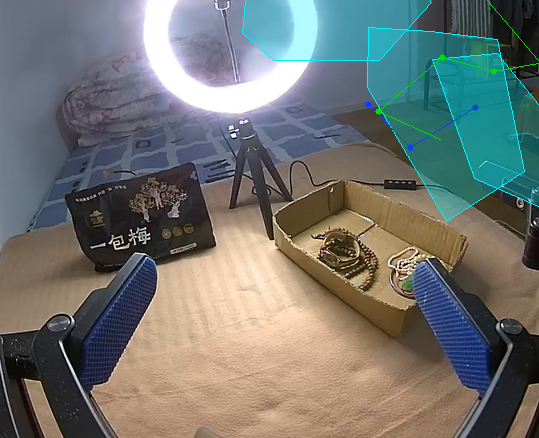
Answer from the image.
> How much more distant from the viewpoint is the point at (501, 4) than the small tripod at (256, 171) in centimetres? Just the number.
80.3
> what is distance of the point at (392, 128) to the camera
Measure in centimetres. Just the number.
169.9
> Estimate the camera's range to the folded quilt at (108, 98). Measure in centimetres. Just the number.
101.3
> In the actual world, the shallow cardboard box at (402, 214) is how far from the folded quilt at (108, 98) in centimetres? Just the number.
108.7
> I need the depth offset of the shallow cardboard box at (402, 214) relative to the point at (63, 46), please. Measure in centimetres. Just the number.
-56.8
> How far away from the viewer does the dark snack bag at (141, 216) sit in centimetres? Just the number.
48.5
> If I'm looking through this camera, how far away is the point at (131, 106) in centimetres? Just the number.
107.0
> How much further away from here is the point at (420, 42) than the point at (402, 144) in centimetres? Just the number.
32.9
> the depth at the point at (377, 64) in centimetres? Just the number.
184.8
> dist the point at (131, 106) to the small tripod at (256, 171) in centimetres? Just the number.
82.8
